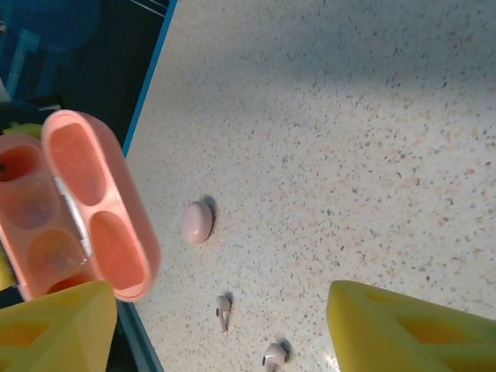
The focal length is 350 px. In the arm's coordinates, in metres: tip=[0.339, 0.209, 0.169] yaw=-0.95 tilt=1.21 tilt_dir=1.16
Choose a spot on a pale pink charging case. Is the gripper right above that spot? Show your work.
Pale pink charging case: at (17, 167)
Going straight down, the gripper lands at: (469, 316)
Offset right in the image ≈ -0.030 m
Offset up in the image ≈ 0.036 m
Image right, in the arm's axes = (cos(yaw), sin(yaw)) = (cos(-0.95), sin(-0.95)) = (0.582, -0.813)
Image up, in the arm's axes = (-sin(yaw), cos(yaw)) = (0.813, 0.582)
Move = offset right × image right + offset up × image up = -0.030 × (0.582, -0.813) + 0.036 × (0.813, 0.582) = (0.012, 0.045) m
Goal = tip + move = (0.339, 0.209) + (0.012, 0.045) = (0.351, 0.254) m
Length of the move = √(0.012² + 0.045²) = 0.047 m
Lined up (within 0.02 m)? 0.047 ≥ 0.02, so no
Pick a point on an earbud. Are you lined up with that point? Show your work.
Earbud: at (223, 302)
Going straight down, the gripper lands at: (469, 316)
Offset right in the image ≈ -0.209 m
Offset up in the image ≈ 0.024 m
Image right, in the arm's axes = (cos(yaw), sin(yaw)) = (cos(-0.95), sin(-0.95)) = (0.582, -0.813)
Image up, in the arm's axes = (-sin(yaw), cos(yaw)) = (0.813, 0.582)
Move = offset right × image right + offset up × image up = -0.209 × (0.582, -0.813) + 0.024 × (0.813, 0.582) = (-0.102, 0.184) m
Goal = tip + move = (0.339, 0.209) + (-0.102, 0.184) = (0.237, 0.393) m
Length of the move = √((-0.102)² + 0.184²) = 0.210 m
Lined up (within 0.02 m)? 0.210 ≥ 0.02, so no
